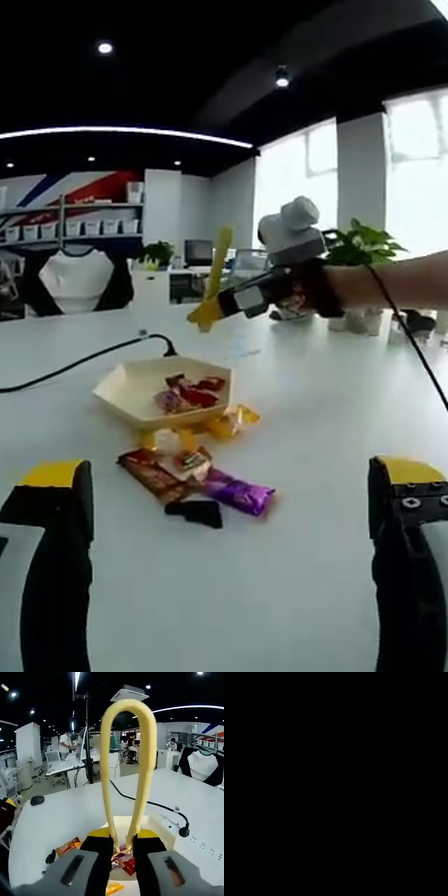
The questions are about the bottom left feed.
What's the depth of the shallow cream-coloured container at (158, 826) in this frame? A rough figure will do.
0.24 m.
how far away is the orange-and-brown snack packet at (68, 846) from the shallow cream-coloured container at (158, 826)
A rough figure will do.
0.25 m.
Depth estimate for the orange-and-brown snack packet at (68, 846), please. A rough figure will do.
0.21 m.
